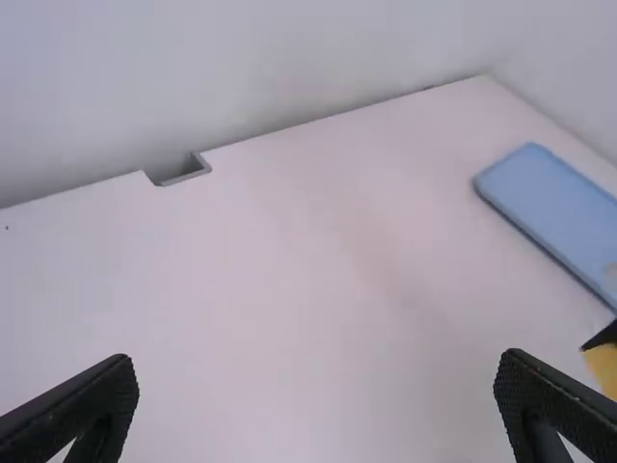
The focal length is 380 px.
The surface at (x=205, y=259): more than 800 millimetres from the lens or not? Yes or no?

No.

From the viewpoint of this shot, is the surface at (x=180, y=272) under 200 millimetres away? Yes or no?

No.

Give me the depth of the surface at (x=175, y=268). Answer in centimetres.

33.1 centimetres.

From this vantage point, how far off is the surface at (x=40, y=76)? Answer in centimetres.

28.7 centimetres.

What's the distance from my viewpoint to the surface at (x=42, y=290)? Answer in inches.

11.2 inches.

